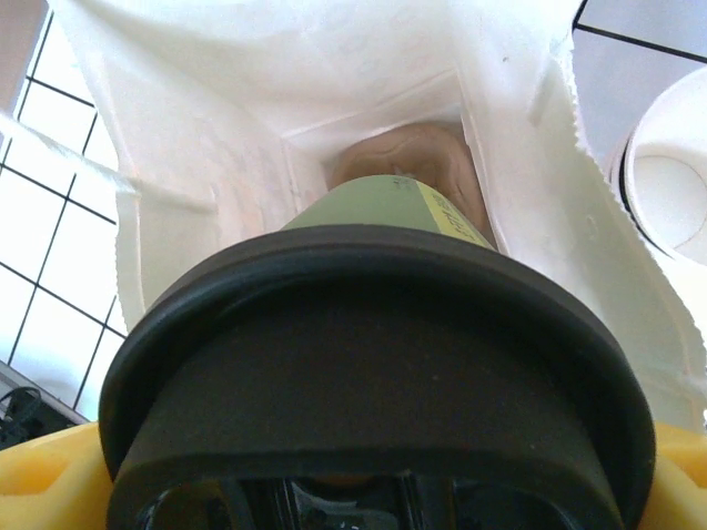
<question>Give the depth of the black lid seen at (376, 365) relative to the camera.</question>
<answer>0.049m</answer>
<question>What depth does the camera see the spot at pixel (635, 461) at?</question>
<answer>0.066m</answer>
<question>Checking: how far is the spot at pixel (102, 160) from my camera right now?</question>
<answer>0.447m</answer>
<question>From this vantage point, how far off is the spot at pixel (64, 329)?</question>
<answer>0.457m</answer>
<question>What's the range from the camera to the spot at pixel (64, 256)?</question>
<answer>0.458m</answer>
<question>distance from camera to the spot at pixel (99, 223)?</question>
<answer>0.447m</answer>
